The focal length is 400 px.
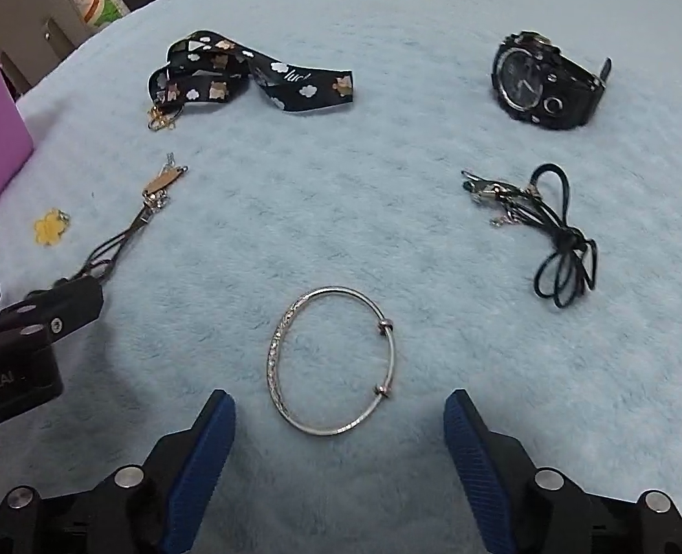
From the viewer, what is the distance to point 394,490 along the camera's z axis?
0.330 ft

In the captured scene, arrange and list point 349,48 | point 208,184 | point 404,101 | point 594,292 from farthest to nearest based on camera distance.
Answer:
point 349,48, point 404,101, point 208,184, point 594,292

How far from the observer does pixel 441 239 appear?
0.499ft

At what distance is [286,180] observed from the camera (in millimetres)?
185

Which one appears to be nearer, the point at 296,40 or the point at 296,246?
the point at 296,246

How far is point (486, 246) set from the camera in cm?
14.7

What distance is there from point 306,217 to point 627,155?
0.601 feet

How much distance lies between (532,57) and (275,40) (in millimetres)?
236

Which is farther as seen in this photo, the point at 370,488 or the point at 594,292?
the point at 594,292

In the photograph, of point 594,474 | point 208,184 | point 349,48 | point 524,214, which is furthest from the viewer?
point 349,48

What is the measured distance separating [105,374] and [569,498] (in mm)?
158

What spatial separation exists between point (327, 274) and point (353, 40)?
0.245 meters

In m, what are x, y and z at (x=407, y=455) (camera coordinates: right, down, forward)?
(0.019, 0.051, 0.106)

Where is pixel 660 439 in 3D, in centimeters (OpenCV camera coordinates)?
(10.7, 5.1, 9.2)

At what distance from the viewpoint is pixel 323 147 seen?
0.198 meters

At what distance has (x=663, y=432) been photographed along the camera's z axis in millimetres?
93

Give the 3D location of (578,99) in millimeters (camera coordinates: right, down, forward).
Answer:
(130, -101, 176)

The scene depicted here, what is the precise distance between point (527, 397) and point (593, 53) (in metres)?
0.334

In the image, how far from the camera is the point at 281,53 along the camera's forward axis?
29.3cm

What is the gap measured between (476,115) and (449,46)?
0.111 meters

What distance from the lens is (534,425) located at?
0.105 metres

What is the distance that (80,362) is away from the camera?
0.139m

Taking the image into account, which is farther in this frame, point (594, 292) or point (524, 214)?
point (524, 214)
